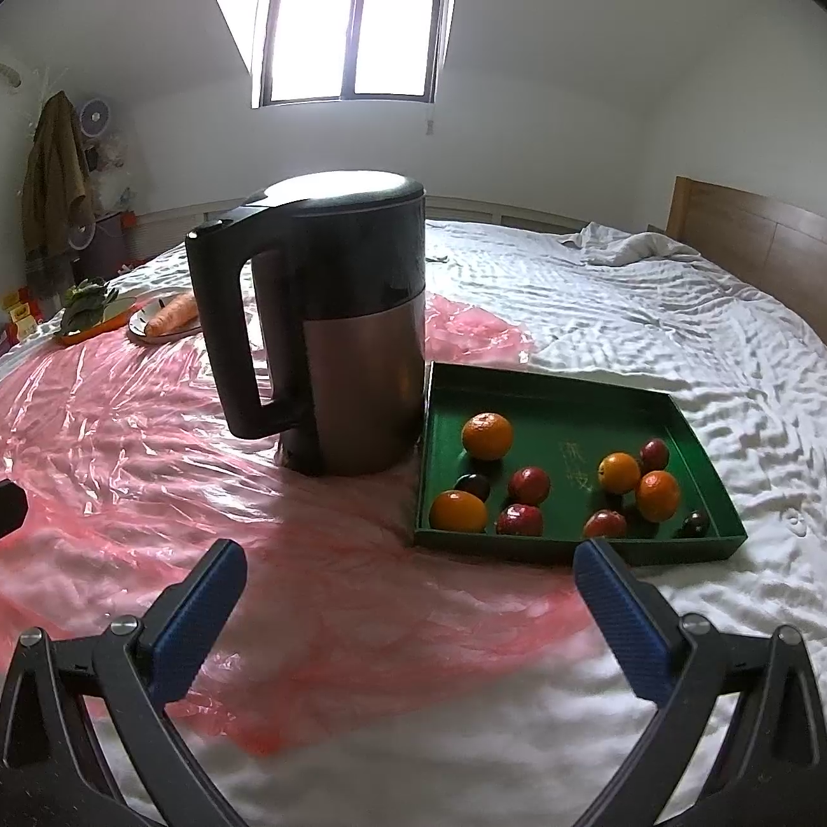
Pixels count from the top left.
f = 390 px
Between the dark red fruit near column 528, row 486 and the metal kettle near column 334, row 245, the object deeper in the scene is the dark red fruit.
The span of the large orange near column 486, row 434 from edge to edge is 4 centimetres.
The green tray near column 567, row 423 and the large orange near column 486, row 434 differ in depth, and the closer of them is the large orange.
